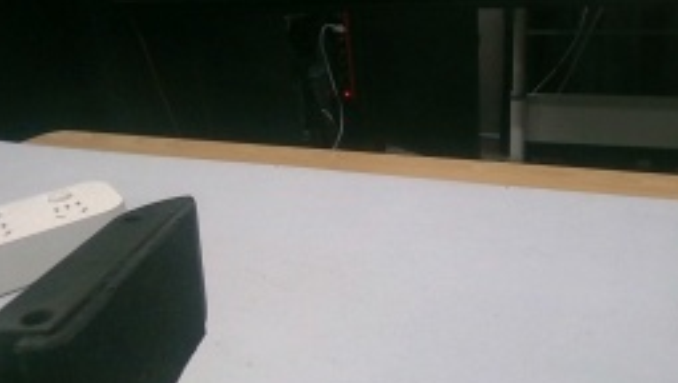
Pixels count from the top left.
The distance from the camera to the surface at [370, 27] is 2.242 metres.
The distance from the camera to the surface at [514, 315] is 0.277 metres.
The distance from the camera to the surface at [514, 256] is 0.327 metres.
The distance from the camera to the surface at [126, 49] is 1.590 metres.
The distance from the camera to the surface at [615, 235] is 0.337 metres.
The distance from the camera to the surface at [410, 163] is 0.520 metres.
